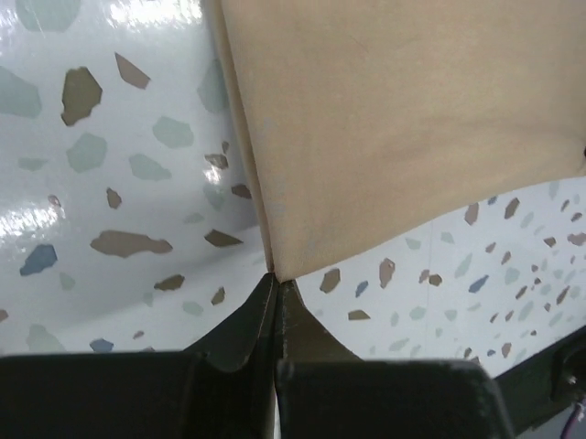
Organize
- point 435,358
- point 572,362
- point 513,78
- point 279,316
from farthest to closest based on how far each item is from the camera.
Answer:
point 572,362 > point 435,358 > point 513,78 > point 279,316

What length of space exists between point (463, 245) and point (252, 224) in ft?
0.502

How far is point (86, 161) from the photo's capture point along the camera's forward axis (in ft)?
0.434

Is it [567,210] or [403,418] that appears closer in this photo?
[403,418]

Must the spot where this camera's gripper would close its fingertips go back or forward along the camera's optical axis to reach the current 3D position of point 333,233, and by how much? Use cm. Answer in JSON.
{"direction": "forward", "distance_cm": 3.1}

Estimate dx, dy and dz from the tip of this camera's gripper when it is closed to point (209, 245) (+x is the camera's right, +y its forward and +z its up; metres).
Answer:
(-0.033, 0.017, 0.014)

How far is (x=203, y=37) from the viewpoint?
0.133 metres

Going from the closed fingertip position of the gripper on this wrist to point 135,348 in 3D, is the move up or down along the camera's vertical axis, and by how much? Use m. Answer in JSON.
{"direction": "down", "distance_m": 0.036}

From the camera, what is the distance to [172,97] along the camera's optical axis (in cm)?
13.7

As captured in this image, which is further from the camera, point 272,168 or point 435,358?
point 435,358

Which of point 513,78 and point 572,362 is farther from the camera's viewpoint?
point 572,362

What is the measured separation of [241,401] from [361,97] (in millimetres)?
144

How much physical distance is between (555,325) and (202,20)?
39.9 centimetres

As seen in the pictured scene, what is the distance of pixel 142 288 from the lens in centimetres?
15.9

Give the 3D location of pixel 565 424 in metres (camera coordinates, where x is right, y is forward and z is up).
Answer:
(0.328, 0.436, -0.249)

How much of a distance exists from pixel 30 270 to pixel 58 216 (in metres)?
0.025

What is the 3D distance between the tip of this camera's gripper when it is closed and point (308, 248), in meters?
0.031

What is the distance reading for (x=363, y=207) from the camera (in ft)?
0.595

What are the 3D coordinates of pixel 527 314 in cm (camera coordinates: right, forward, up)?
(20.4, 31.4, -8.2)

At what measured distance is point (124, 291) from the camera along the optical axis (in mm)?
157

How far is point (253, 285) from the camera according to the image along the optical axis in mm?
183

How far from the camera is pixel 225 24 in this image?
13.4 centimetres

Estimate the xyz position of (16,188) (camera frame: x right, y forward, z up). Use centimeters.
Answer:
(-10.1, 12.7, 1.2)

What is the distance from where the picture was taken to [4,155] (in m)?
0.122

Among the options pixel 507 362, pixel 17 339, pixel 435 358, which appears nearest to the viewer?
pixel 17 339

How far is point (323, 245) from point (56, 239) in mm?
114
